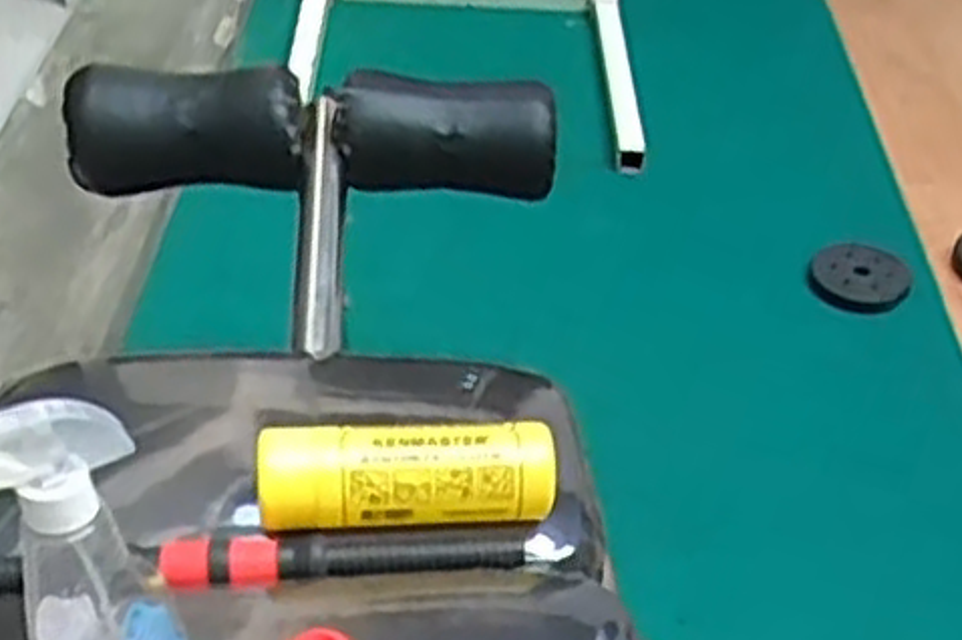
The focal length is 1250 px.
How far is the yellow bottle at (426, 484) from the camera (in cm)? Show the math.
Edge pixels: (256, 480), (558, 469)
Real size ~ 20.4 cm
Size in pixels = sqrt((558 - 256)**2 + (480 - 469)**2) = 302 px
Depth = focal length * real size / size in pixels = 1250 * 20.4 / 302 = 84.4 cm
